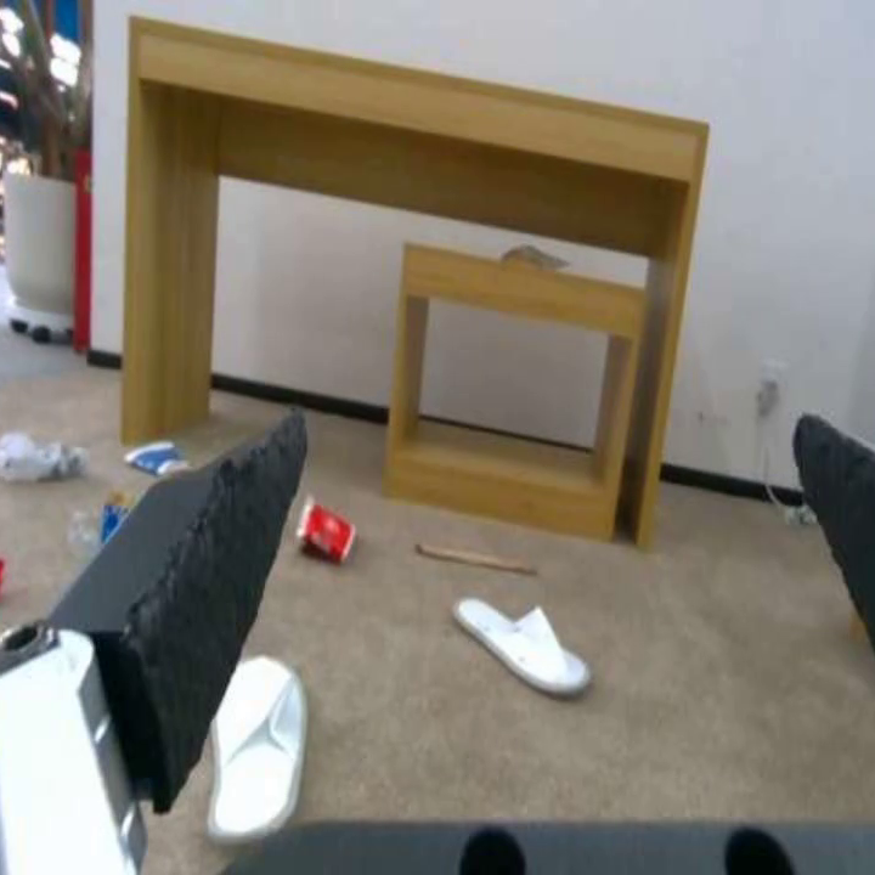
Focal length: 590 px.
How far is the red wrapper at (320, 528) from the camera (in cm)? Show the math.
Real size ≈ 10.5 cm
Edges: (301, 522), (353, 541)
Size in pixels = √((353 − 301)² + (541 − 522)²) = 55 px
Depth = focal length × real size ÷ size in pixels = 590 × 10.5 ÷ 55 = 112.6 cm
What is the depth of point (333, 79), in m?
1.369
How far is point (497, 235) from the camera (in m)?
2.024
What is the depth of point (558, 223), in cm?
170.9
